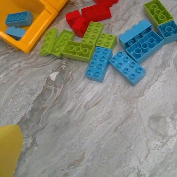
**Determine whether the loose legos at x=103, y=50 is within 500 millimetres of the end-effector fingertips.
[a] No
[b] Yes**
b

